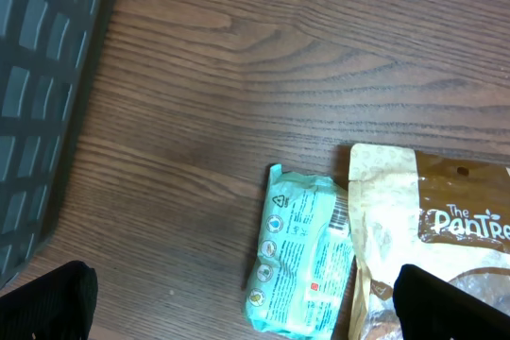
**Question:** In a 180-degree rotated copy of this photo, is the gripper to the right of the teal packet @ x=299, y=277?
A) yes
B) no
**Answer:** A

**Question:** Would turning the camera to the right make the beige bag @ x=446, y=212 drift toward the edge of the frame?
A) no
B) yes
**Answer:** A

